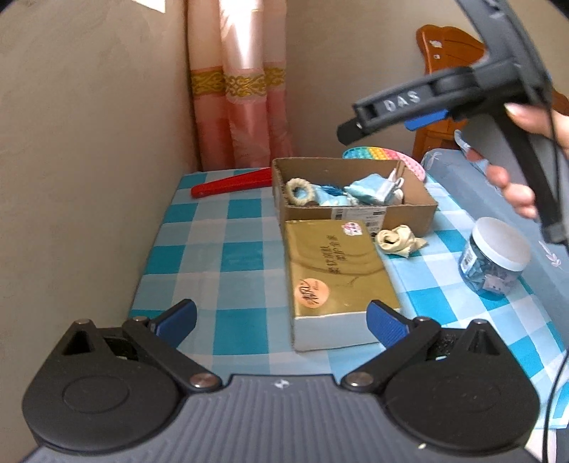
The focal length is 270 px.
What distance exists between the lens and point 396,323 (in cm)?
10.3

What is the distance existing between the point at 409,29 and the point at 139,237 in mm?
1321

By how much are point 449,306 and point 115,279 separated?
0.388 m

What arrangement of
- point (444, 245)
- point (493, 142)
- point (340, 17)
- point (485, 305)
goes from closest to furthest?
point (493, 142) < point (485, 305) < point (444, 245) < point (340, 17)

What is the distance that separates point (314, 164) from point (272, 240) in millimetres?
146

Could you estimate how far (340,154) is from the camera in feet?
4.057

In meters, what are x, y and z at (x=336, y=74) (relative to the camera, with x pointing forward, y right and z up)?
(0.982, 0.240, 0.718)

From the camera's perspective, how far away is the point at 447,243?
35.8 cm

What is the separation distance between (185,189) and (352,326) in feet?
1.314

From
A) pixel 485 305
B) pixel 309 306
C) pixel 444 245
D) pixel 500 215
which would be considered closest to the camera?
pixel 309 306

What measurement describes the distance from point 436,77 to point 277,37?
0.549 metres

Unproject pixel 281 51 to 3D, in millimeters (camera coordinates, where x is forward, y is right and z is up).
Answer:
(530, 0, 457)

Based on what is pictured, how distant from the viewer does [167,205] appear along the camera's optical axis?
0.434 m

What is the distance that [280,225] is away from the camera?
38.2 cm

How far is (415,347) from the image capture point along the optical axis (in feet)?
0.232

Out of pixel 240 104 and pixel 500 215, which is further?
pixel 500 215

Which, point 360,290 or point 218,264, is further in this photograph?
point 218,264

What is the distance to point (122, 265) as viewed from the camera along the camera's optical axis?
26.8 centimetres

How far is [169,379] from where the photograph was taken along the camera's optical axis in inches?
2.27

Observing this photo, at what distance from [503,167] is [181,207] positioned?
1.456 ft

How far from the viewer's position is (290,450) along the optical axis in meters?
0.038

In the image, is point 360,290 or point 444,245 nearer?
point 360,290

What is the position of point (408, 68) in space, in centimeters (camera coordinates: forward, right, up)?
(94.3, 59.4, 79.9)
